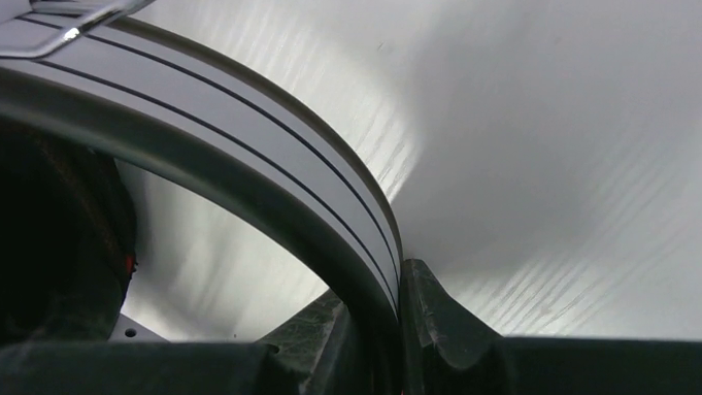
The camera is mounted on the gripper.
fingertips to the ear cushion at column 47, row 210 (cm) ... 9.8
